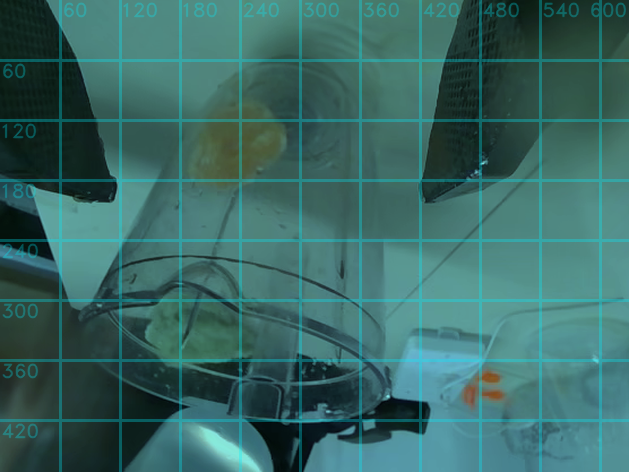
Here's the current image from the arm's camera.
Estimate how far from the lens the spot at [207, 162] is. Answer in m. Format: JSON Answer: {"result_m": 0.190}
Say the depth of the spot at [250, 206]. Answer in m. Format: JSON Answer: {"result_m": 0.167}
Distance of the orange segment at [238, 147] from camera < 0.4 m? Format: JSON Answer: {"result": true}
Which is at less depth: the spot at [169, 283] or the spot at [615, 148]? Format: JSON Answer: {"result": "spot at [169, 283]"}
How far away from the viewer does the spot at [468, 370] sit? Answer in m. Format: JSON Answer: {"result_m": 0.532}
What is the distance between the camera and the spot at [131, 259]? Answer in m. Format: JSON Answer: {"result_m": 0.155}
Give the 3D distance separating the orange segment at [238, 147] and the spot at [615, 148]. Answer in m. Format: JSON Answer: {"result_m": 0.146}
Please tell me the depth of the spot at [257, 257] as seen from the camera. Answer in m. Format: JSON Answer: {"result_m": 0.149}
